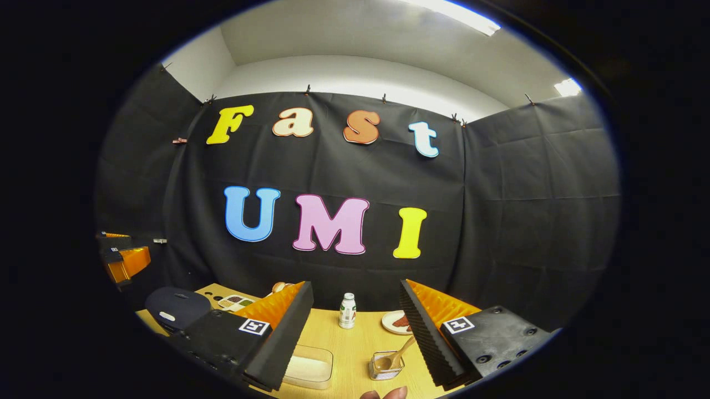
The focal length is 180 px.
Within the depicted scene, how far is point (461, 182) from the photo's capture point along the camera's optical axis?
1029 millimetres

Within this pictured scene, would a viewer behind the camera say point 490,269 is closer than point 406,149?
Yes

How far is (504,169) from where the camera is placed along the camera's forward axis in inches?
30.92

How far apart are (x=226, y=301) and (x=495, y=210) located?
1512 millimetres

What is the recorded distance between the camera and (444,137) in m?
1.072

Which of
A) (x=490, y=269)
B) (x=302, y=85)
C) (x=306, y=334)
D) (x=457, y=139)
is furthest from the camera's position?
(x=457, y=139)

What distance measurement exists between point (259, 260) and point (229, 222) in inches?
10.72

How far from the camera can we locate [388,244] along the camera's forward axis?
0.887 m

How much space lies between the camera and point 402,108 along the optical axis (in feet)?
3.460

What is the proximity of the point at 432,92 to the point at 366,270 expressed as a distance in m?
1.761

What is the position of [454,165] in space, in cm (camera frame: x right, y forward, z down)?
(66.3, 104.1, -28.4)

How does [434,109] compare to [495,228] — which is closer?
[495,228]

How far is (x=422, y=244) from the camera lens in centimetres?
91.4

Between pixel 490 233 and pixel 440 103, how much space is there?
1.308 m

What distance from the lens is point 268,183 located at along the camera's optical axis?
83.9 centimetres

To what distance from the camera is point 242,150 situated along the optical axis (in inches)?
31.31

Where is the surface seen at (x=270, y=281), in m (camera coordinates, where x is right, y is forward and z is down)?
(-0.442, 0.785, 0.464)

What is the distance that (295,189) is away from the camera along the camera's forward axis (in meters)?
0.865

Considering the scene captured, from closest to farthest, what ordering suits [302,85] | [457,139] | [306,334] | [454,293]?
[306,334], [454,293], [302,85], [457,139]

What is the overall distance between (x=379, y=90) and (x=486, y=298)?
1786 mm

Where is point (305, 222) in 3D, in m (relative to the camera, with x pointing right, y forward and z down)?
(-0.240, 0.847, 0.105)

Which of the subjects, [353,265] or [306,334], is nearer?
[306,334]

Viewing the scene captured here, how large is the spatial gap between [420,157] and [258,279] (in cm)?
121.4
